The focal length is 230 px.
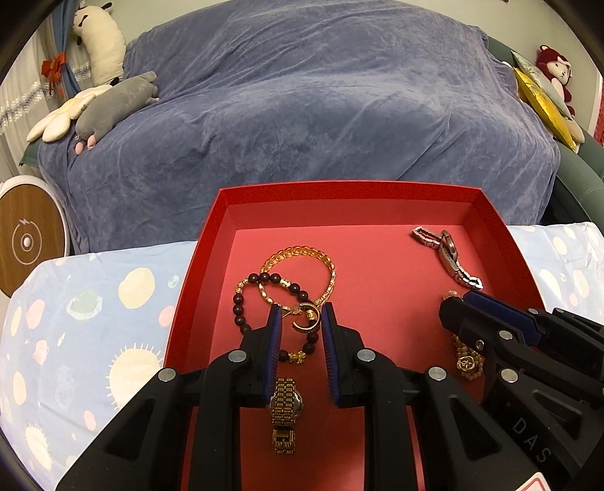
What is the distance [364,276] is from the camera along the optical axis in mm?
179

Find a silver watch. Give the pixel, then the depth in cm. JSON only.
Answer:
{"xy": [447, 257], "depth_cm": 17.2}

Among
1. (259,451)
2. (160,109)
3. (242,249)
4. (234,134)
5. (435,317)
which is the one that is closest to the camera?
(259,451)

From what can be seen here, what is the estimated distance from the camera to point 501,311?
91mm

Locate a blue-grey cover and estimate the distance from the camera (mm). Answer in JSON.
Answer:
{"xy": [302, 113], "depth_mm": 512}

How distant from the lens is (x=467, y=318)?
9.3 cm

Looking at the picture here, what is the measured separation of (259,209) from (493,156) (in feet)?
2.577

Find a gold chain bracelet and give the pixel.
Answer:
(302, 253)

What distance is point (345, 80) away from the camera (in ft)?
1.937

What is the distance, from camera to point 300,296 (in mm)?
164

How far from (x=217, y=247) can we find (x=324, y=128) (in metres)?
0.489

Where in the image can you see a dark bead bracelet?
[239, 313]

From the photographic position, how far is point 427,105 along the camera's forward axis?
50.7 cm

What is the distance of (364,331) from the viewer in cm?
15.2

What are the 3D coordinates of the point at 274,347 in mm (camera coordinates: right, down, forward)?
(-12, 37, 87)

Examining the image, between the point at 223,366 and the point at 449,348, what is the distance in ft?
0.495

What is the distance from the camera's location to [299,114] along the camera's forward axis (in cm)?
51.4

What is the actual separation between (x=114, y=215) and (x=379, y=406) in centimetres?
95.6

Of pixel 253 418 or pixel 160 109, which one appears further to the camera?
pixel 160 109

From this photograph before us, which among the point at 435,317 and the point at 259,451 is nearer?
the point at 259,451

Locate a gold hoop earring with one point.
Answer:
[305,323]

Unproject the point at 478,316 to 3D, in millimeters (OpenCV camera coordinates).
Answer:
(84, 30, 86)

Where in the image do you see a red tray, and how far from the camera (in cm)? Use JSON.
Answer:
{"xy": [226, 204], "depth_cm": 19.1}
